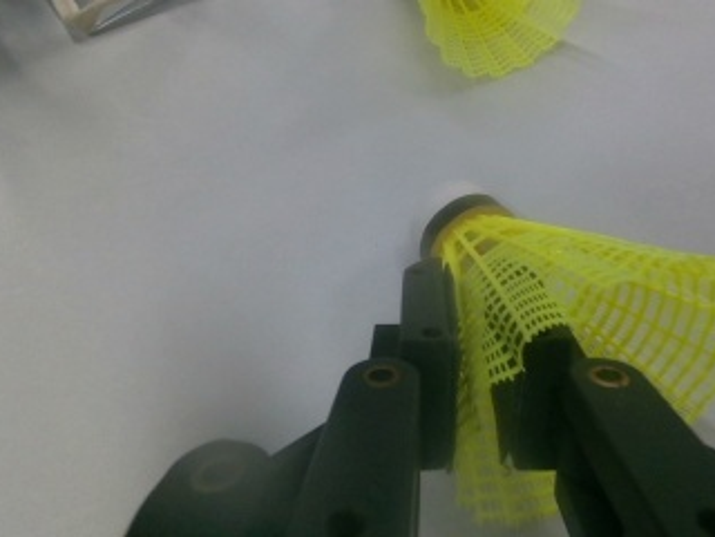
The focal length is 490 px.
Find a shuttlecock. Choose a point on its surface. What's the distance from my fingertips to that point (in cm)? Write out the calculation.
Where the fingertips would meet: at (459, 304), depth ~ 11.2 cm
Shuttlecock: at (492, 34), depth ~ 19.6 cm
Forward = object depth - fingertip depth = 19.6 - 11.2 = 8.4 cm
Right of the fingertips ~ 2.0 cm
Down from the fingertips ~ -10.4 cm
Straight-line distance = sqrt(forward**2 + right**2 + down**2) = sqrt(8.4**2 + 2.0**2 + (-10.4)**2) = 13.5 cm
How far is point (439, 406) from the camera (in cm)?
7.8
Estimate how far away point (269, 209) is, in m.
0.167
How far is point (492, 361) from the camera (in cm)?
8.5
